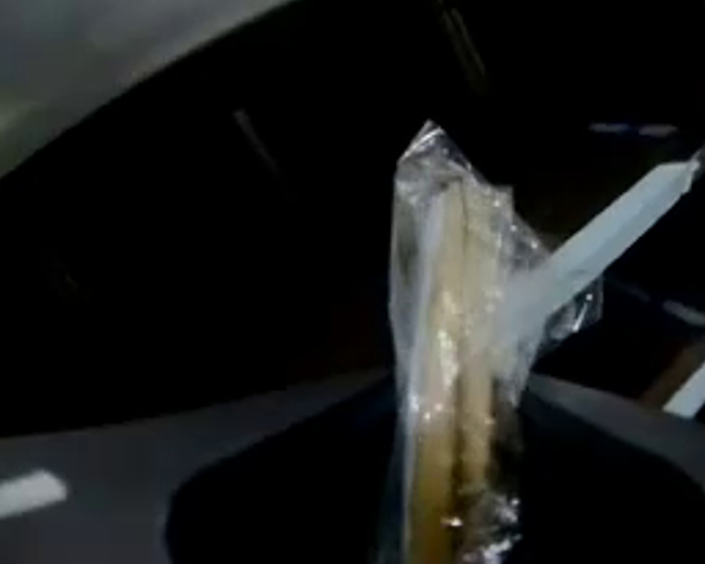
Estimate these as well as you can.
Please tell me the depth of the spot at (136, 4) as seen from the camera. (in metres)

Estimated at 0.149 metres.

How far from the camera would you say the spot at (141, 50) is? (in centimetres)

Maybe 15.7 centimetres.

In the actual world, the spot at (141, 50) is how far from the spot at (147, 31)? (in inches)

approx 0.3 inches

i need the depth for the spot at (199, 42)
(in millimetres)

Somewhere near 158 millimetres.

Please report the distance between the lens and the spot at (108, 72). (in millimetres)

Around 158 millimetres.

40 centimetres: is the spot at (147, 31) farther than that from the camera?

no

